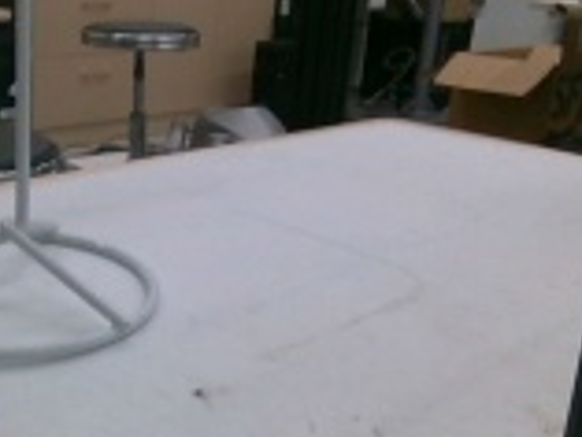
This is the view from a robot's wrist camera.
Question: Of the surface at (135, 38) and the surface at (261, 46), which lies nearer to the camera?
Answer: surface at (135, 38)

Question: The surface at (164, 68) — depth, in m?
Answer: 3.34

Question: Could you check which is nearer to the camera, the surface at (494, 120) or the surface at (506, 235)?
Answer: surface at (506, 235)

